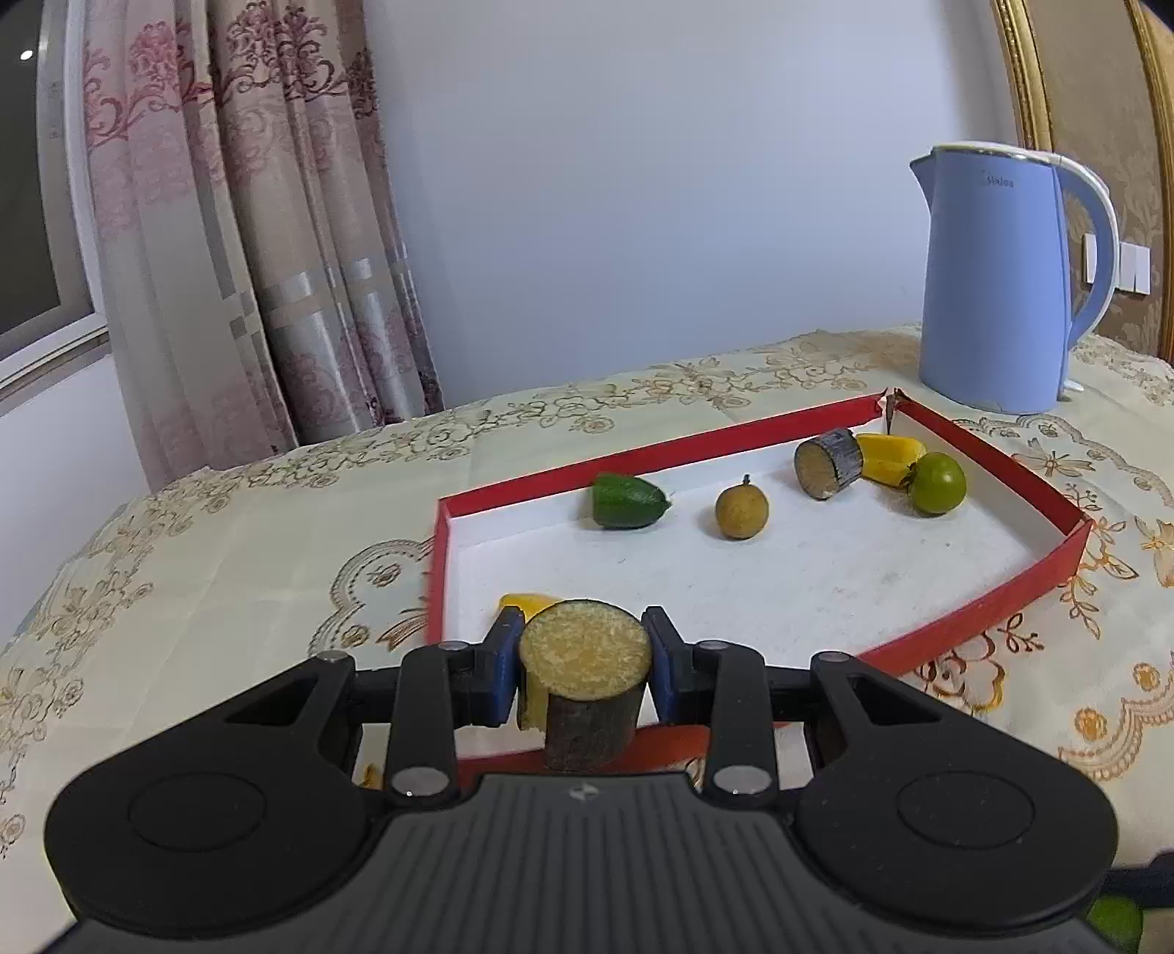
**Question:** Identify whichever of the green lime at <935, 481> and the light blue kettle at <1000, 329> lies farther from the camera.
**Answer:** The light blue kettle

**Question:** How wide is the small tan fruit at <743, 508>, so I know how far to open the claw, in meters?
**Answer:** Approx. 0.030 meters

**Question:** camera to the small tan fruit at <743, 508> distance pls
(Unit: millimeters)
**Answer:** Approx. 279 millimeters

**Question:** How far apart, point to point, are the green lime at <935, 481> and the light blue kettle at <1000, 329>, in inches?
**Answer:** Approx. 8.6 inches

